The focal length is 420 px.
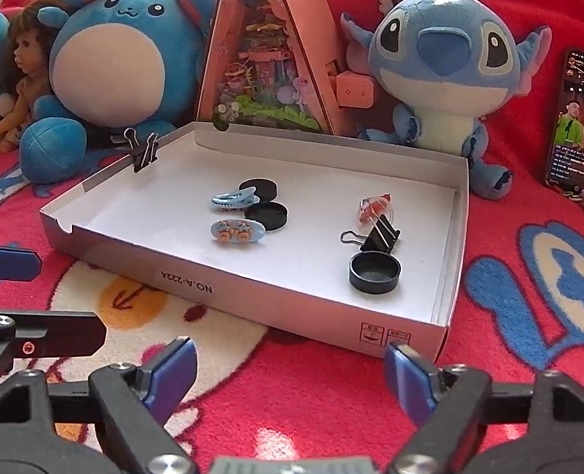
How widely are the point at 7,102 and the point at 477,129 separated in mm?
657

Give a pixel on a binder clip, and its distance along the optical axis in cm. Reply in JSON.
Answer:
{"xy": [376, 237], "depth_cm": 29.1}

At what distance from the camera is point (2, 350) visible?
12.0cm

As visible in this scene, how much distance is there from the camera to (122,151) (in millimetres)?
469

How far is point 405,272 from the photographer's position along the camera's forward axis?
277mm

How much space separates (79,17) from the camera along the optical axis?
1.327 feet

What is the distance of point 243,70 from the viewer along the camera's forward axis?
42.9cm

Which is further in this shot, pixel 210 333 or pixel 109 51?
pixel 109 51

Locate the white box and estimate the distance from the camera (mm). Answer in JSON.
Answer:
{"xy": [300, 305], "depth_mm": 218}

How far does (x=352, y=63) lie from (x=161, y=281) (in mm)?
302

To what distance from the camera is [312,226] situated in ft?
1.065

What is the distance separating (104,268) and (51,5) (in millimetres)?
405

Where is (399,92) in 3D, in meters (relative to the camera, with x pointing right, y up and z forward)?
(0.099, 0.134, 0.368)

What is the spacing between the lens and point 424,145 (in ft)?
1.222

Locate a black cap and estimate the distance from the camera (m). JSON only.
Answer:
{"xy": [375, 272], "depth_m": 0.270}

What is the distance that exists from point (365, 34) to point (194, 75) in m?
0.195

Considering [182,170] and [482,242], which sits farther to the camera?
[182,170]

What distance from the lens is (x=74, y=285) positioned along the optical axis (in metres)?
0.269

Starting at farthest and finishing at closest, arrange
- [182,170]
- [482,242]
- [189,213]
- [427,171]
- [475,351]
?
[182,170] > [427,171] > [189,213] > [482,242] > [475,351]

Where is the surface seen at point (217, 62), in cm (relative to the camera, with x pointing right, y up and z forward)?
(-8.0, 18.8, 42.1)
